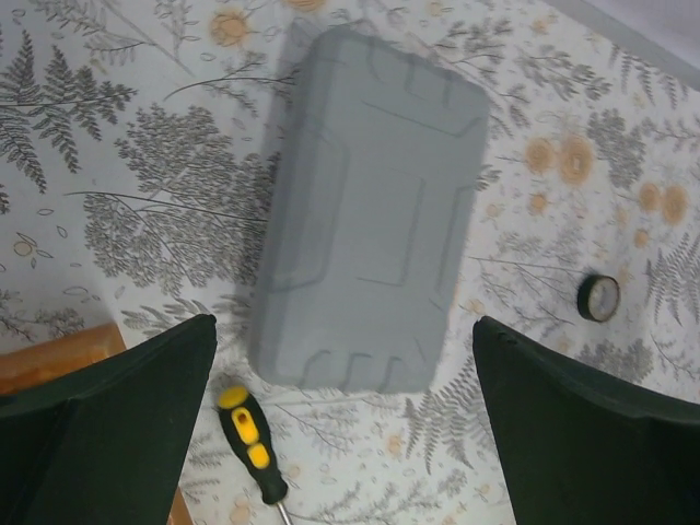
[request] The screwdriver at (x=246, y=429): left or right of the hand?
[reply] Left, as far as I can tell.
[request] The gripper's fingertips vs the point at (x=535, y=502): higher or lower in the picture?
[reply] The gripper's fingertips are higher in the picture.
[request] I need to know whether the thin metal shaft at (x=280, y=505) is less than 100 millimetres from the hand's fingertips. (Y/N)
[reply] N.
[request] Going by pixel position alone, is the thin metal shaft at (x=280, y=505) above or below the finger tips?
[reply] The thin metal shaft at (x=280, y=505) appears below the finger tips in the frame.
